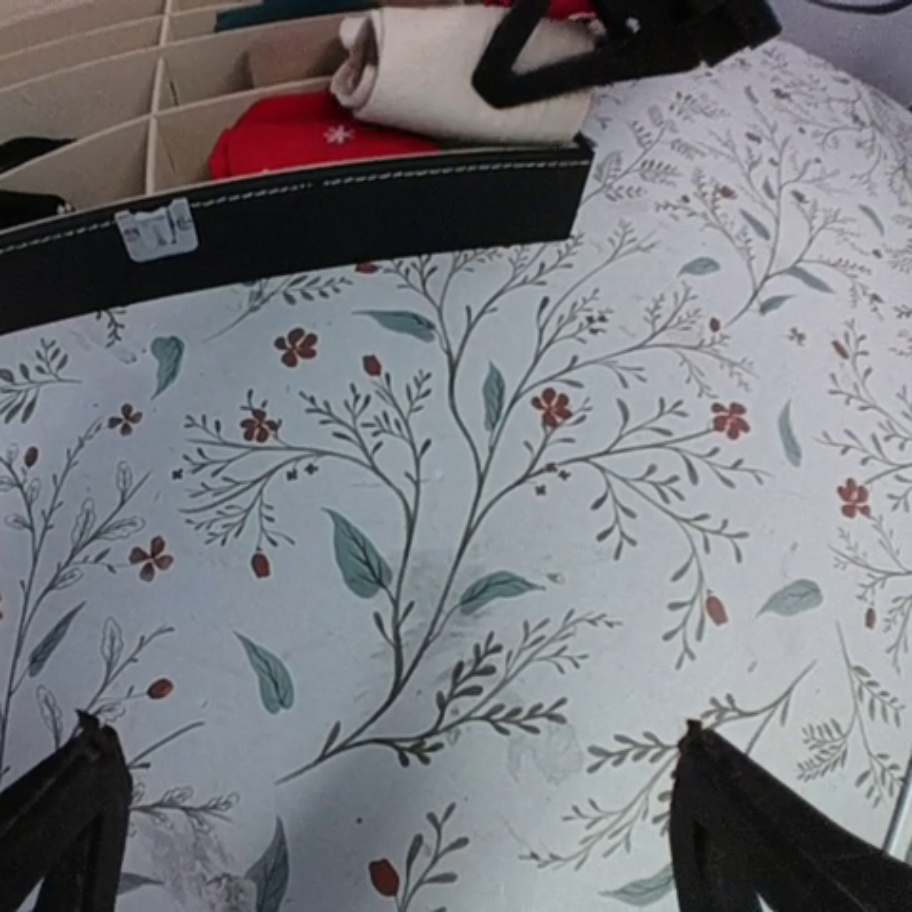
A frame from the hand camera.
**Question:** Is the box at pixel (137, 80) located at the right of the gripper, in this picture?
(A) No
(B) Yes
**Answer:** A

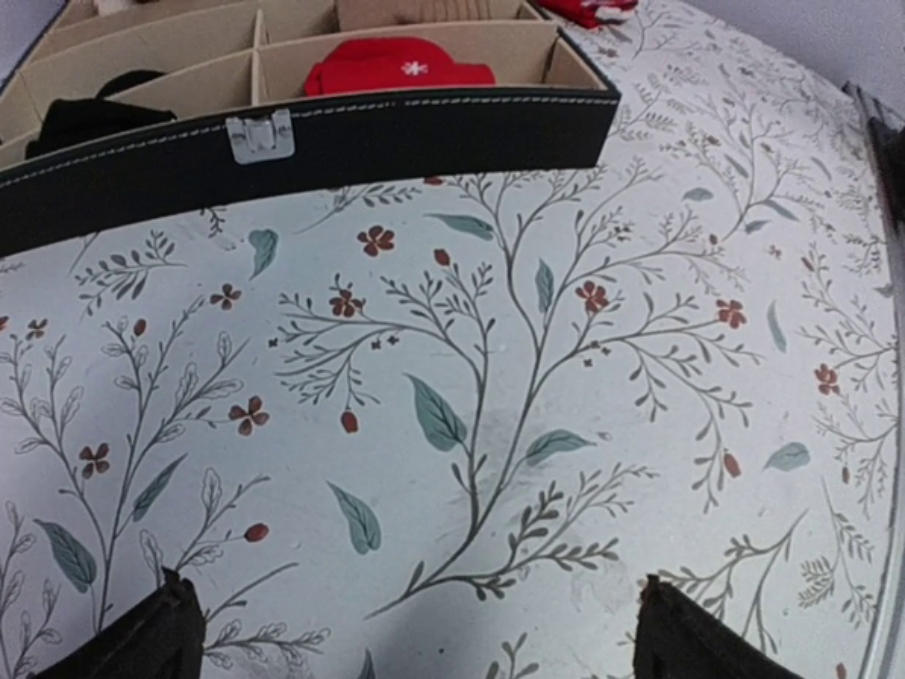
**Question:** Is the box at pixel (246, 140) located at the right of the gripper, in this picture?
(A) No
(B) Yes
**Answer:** A

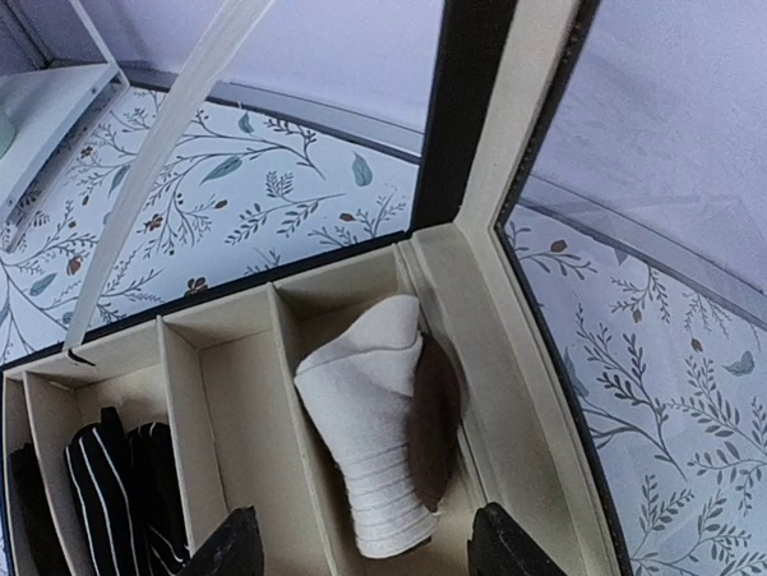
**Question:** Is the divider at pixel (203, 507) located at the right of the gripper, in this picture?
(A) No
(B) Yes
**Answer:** A

